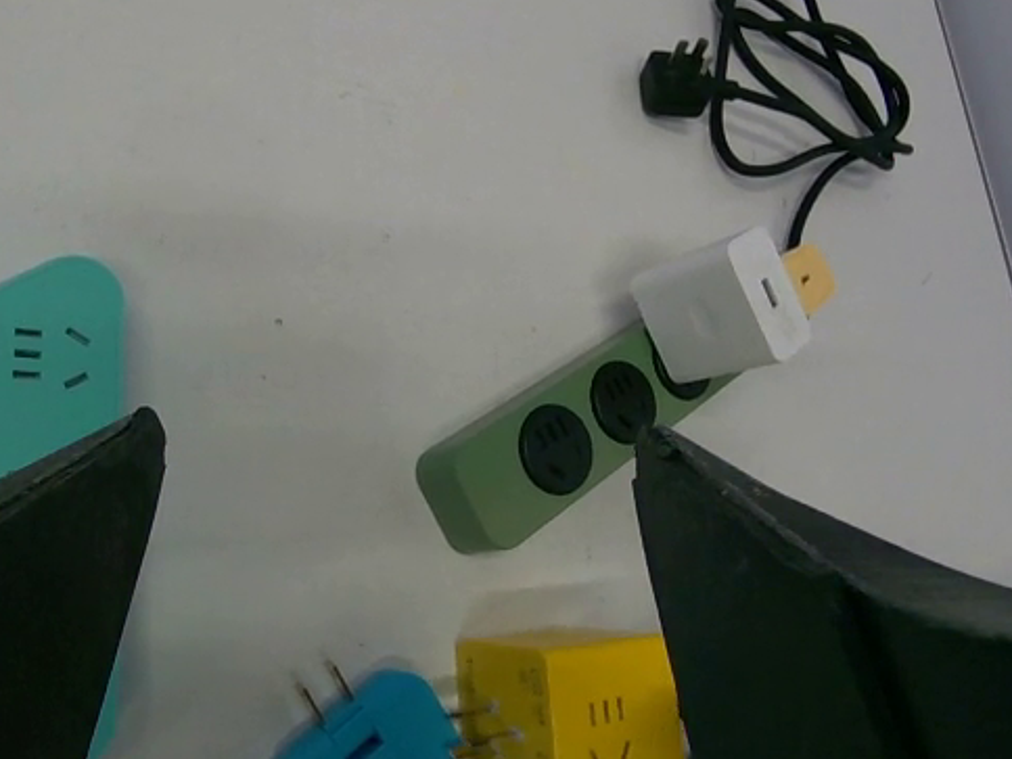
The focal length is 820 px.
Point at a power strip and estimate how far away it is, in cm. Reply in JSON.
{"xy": [532, 456], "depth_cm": 32.5}
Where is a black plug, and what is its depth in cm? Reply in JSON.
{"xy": [676, 84], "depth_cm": 44.2}
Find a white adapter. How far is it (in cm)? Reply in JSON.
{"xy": [722, 306], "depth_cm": 33.6}
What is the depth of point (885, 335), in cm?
52.7
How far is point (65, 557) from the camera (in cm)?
11.1
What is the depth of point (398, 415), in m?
0.334
